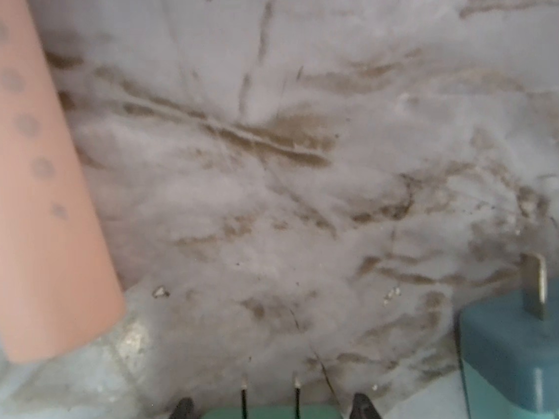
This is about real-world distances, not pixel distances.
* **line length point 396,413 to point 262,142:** 85 mm
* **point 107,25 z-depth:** 74 mm
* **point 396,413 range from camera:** 100 mm
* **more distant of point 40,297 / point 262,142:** point 262,142
